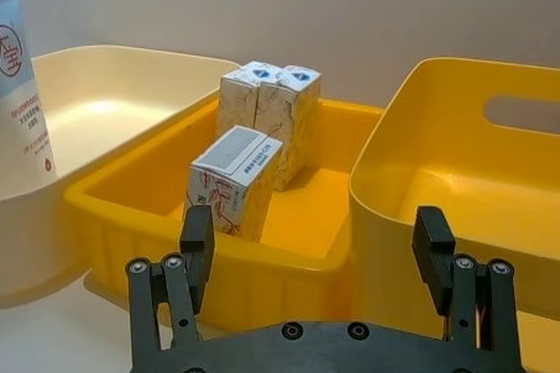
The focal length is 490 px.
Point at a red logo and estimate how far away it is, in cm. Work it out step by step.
Location: (6, 47)
Edge pixels: (5, 24), (9, 76)
Size in pixels = √((9 − 5)² + (76 − 24)²) = 52 px
Real size ≈ 3.7 cm
Distance = focal length × real size / size in pixels = 490 × 3.7 / 52 = 34.9 cm
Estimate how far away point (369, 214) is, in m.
0.20
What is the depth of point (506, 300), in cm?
13.9
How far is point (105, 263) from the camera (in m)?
0.30
